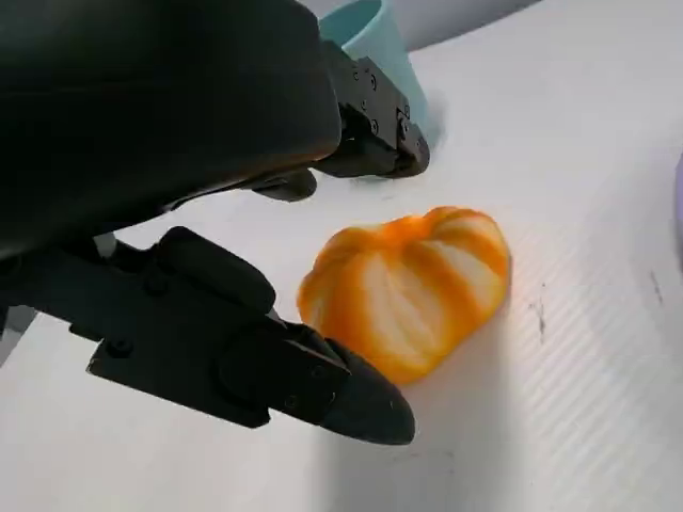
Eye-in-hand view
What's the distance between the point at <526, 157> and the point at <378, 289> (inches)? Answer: 5.3 inches
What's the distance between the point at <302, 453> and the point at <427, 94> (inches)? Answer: 11.0 inches
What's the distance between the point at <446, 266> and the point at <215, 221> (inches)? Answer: 10.7 inches
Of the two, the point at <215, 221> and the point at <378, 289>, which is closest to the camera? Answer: the point at <378, 289>
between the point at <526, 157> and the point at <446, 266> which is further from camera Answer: the point at <526, 157>
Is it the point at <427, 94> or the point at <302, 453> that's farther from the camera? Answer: the point at <427, 94>
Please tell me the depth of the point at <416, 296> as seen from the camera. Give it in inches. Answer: 6.9 inches
